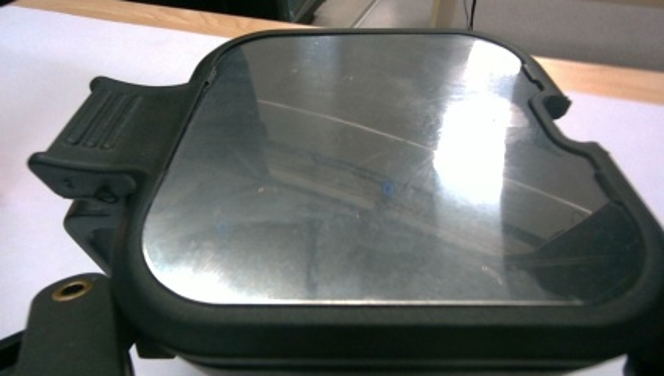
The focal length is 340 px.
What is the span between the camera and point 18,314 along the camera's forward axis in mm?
135

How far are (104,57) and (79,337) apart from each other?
0.30m

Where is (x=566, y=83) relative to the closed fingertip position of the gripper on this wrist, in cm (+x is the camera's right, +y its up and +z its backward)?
(14.3, 7.3, -10.5)

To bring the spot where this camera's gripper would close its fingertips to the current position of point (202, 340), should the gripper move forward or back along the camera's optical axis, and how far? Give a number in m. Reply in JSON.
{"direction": "back", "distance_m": 0.054}

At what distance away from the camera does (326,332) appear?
0.06 meters

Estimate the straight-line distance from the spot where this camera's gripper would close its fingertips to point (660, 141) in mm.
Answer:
177

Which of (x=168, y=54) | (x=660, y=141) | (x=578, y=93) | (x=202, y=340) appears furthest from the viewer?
(x=168, y=54)

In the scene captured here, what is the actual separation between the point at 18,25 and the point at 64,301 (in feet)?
1.38

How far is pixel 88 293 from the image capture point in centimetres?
6.5

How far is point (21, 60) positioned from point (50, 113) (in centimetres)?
10.5

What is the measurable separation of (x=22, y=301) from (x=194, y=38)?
0.23m

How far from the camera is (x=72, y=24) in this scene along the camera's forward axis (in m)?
0.33

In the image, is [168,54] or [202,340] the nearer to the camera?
[202,340]

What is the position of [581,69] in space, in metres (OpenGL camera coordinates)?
(0.168, 0.079, -0.227)

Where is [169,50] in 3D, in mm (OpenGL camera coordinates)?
(-135, 115, -284)

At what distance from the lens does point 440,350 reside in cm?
6.1

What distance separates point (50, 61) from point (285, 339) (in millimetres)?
346

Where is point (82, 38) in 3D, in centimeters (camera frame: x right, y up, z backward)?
(-22.9, 13.7, -31.0)

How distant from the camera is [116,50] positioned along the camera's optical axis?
28.9 cm

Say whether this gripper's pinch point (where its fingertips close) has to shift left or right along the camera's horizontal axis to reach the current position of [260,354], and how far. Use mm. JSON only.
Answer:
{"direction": "left", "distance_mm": 21}

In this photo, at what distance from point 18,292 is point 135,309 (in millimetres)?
135

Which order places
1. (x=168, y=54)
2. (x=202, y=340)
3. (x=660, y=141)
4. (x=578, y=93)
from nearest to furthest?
(x=202, y=340)
(x=660, y=141)
(x=578, y=93)
(x=168, y=54)

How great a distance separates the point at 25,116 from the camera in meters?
0.23

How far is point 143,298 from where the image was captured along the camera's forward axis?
6.2 cm

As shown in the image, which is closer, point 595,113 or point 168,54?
point 595,113

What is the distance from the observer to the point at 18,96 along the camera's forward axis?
252mm
